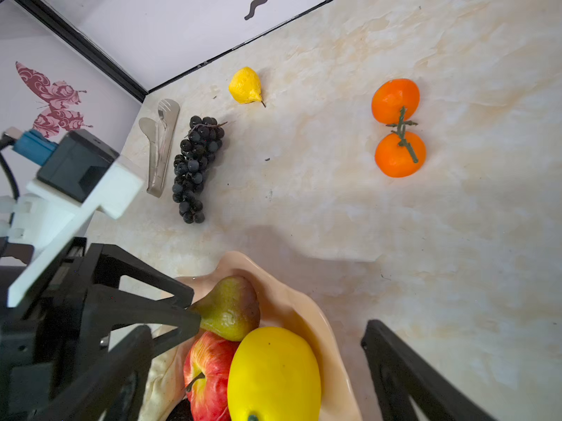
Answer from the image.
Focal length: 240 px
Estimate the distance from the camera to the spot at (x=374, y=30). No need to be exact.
Approx. 338 mm
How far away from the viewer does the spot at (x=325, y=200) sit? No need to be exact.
Approx. 282 mm
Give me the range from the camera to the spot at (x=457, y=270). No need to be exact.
Approx. 207 mm
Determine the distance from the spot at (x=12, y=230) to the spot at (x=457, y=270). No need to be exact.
Approx. 309 mm
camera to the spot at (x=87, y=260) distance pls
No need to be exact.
Approx. 160 mm
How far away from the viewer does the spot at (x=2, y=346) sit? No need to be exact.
Approx. 101 mm
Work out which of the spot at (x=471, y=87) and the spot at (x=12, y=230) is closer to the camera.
The spot at (x=12, y=230)
